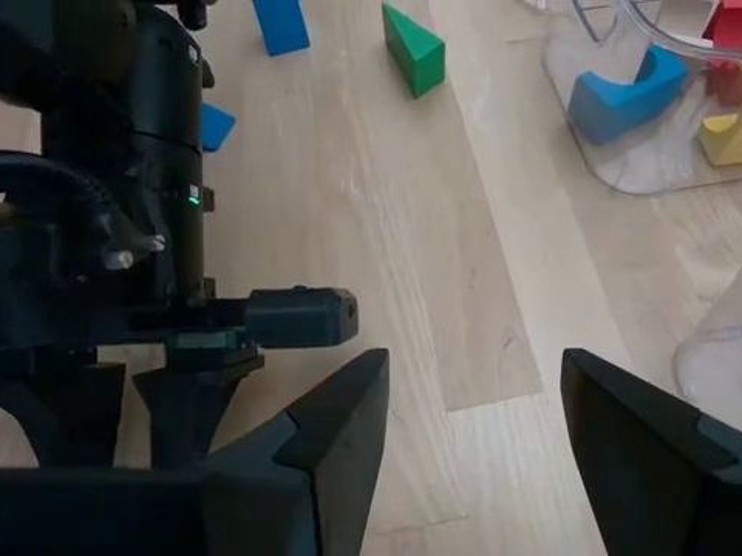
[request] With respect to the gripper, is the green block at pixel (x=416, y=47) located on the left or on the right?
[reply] left
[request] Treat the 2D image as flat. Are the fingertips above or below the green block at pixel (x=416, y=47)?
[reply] below
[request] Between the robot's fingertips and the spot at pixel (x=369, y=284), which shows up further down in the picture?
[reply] the robot's fingertips
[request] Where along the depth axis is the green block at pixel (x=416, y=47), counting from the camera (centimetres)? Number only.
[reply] 31.0
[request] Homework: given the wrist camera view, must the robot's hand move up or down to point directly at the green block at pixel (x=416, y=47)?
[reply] up
